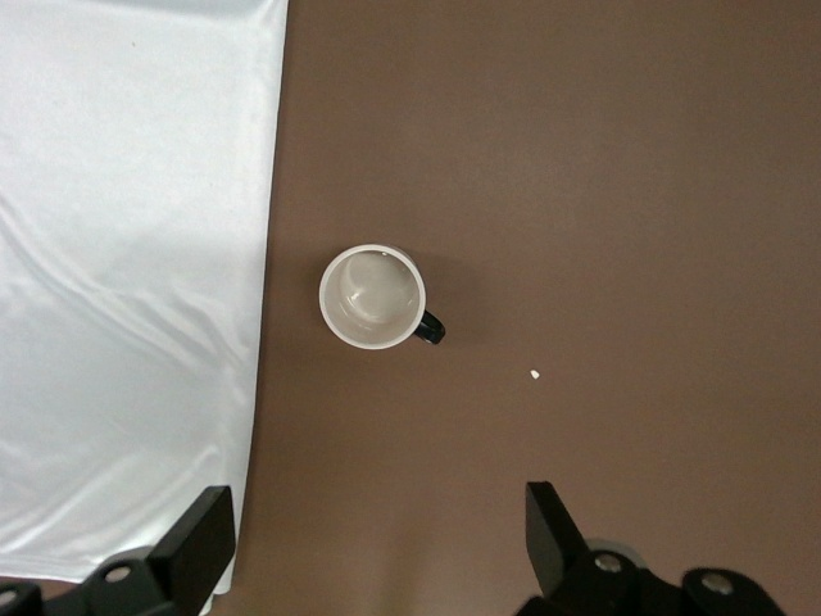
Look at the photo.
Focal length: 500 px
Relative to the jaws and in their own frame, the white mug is 2.9 cm left, 3.1 cm up and 36.8 cm forward.
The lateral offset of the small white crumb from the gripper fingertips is 14.7 cm right.
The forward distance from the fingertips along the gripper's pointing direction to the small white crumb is 37.0 cm.
